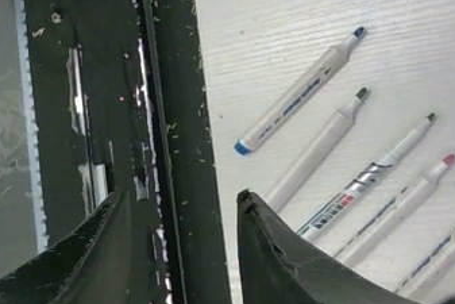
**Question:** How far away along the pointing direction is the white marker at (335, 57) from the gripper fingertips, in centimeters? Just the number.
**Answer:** 16.4

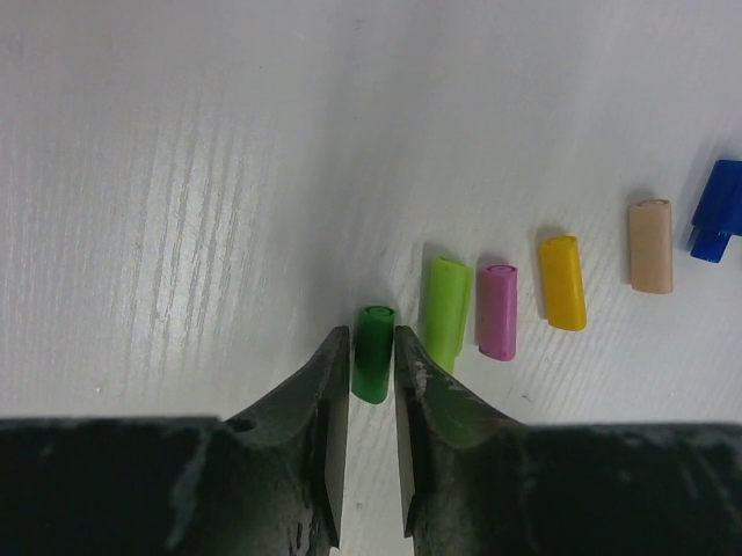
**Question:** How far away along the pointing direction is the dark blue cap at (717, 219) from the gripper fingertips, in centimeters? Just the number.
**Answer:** 2.7

